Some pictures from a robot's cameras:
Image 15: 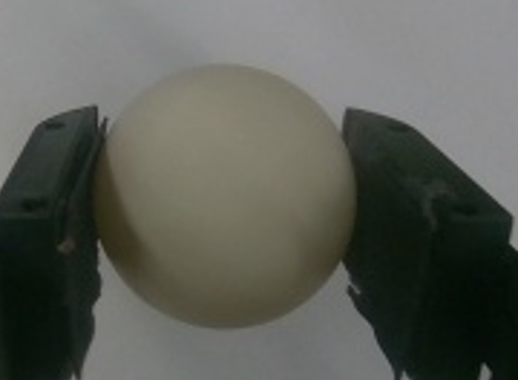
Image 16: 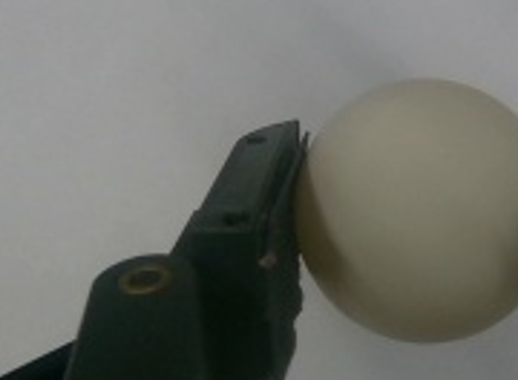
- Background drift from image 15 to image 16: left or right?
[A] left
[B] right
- B
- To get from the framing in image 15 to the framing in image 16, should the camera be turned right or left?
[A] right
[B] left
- B
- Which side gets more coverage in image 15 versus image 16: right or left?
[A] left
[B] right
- B
